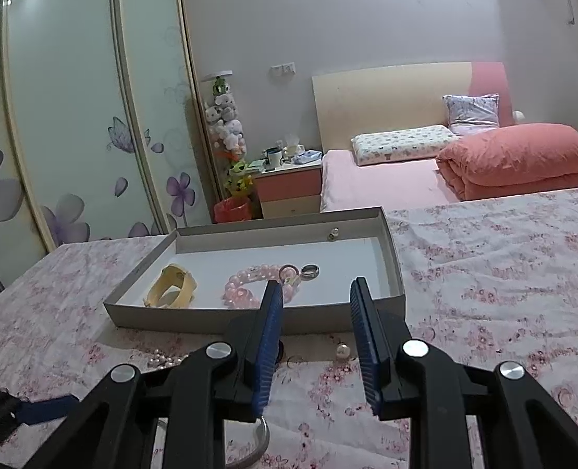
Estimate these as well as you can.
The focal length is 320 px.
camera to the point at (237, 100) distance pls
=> approximately 2.24 m
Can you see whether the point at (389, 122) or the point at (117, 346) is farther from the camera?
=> the point at (389, 122)
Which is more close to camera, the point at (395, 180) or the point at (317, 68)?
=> the point at (395, 180)
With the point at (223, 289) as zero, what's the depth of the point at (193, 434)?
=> approximately -0.33 m
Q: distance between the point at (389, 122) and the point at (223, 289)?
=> approximately 2.04 m
